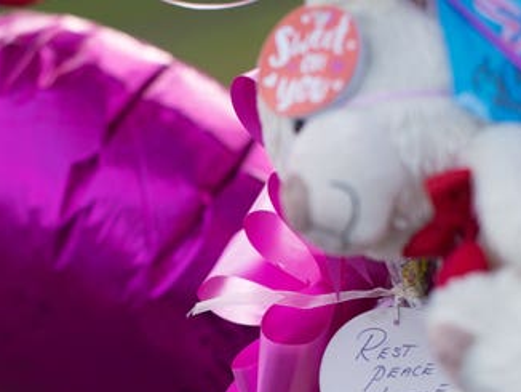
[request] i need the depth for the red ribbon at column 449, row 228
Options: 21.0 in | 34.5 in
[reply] 34.5 in
